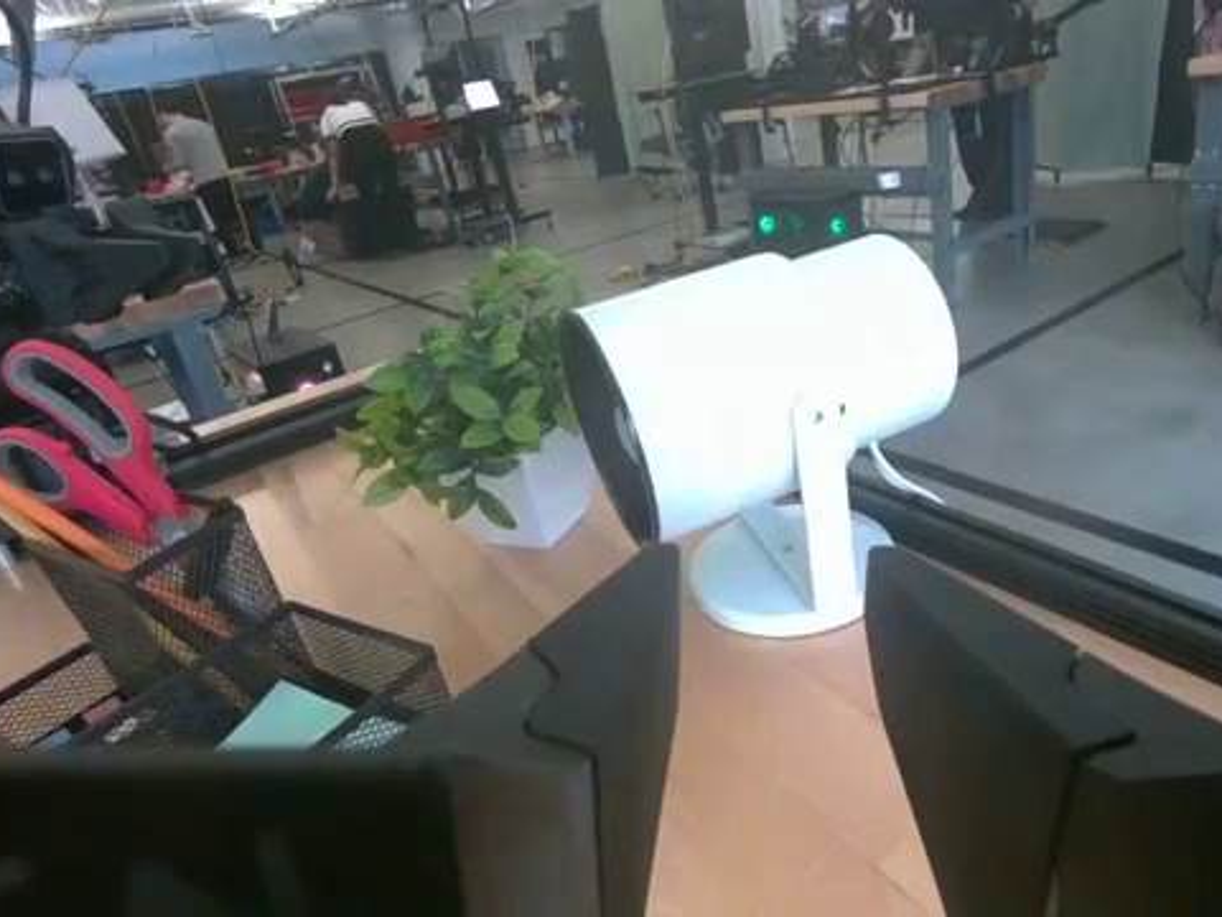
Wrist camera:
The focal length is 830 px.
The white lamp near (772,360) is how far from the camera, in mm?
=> 328
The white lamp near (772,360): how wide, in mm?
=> 162
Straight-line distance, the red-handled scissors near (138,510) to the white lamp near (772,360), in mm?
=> 308
